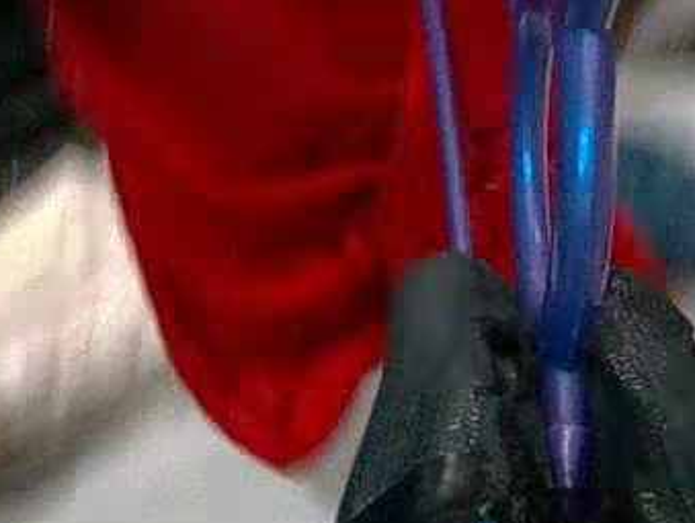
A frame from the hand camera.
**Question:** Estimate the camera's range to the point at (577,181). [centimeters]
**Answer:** 7 cm from the camera.

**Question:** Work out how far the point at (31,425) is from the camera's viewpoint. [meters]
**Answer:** 0.51 m, roughly.

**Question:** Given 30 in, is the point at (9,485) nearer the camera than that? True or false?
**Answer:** true

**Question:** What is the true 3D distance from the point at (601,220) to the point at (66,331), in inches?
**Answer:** Straight line: 21 in.

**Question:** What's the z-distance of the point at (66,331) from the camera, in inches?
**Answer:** Depth: 23 in.

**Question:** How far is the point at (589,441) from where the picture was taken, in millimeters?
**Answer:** Looks like 70 mm.

